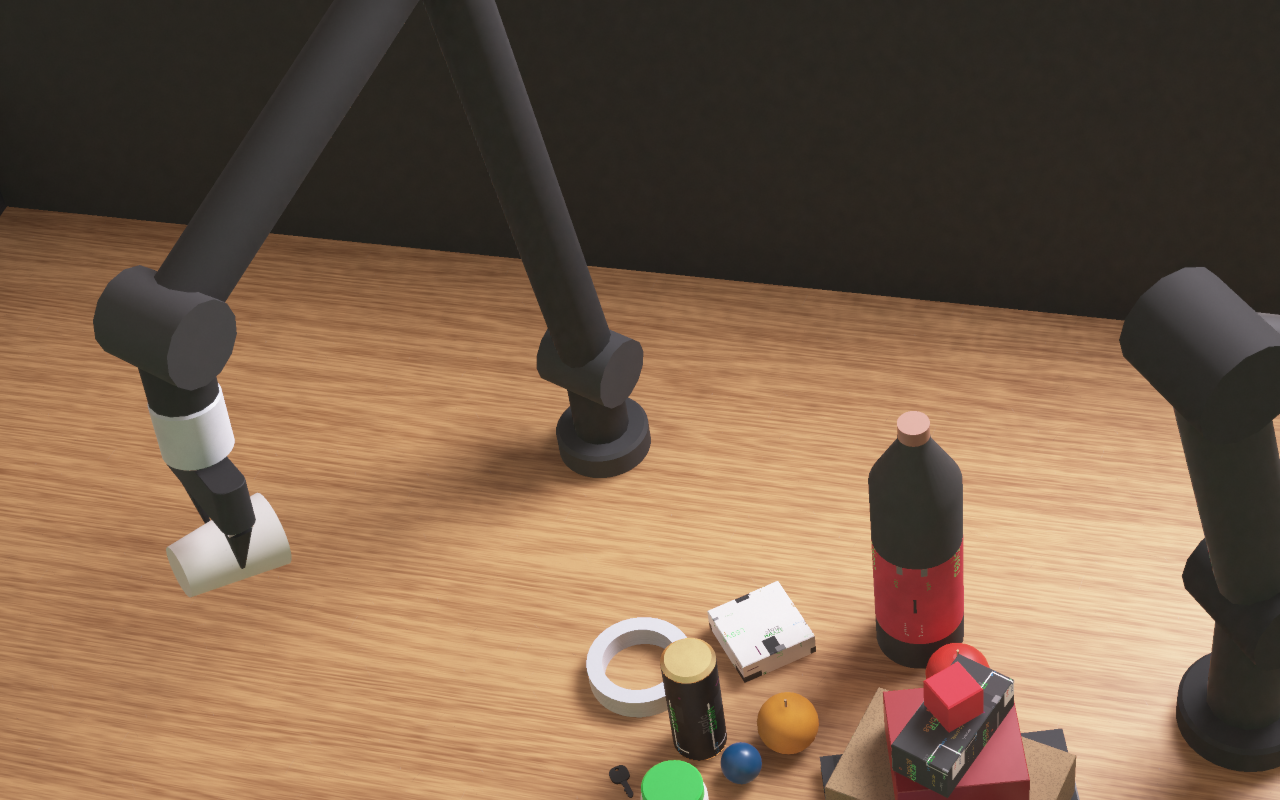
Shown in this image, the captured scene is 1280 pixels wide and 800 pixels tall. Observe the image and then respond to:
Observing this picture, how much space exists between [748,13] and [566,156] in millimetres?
321

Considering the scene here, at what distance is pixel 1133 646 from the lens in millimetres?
2198

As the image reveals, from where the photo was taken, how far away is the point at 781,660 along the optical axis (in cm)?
222.0

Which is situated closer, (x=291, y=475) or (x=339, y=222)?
(x=291, y=475)

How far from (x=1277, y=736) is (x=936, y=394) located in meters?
0.576

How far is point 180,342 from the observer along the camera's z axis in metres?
1.768

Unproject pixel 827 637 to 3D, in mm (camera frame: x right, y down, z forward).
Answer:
(190, 241, 2247)

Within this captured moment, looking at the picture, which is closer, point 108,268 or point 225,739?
point 225,739

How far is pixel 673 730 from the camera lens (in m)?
2.142

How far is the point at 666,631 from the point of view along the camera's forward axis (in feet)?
7.365

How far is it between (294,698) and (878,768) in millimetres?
619

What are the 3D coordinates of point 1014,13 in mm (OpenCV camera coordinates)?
(380, -392, 2249)

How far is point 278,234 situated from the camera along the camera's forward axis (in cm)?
278.2

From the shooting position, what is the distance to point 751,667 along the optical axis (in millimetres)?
2206

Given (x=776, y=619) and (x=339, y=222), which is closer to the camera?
(x=776, y=619)

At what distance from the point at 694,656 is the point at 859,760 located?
0.181 meters

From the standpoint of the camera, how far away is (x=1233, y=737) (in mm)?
2070

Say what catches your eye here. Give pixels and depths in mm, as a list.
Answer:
- cup [217, 559]: 1928 mm
- bottle [916, 545]: 2072 mm
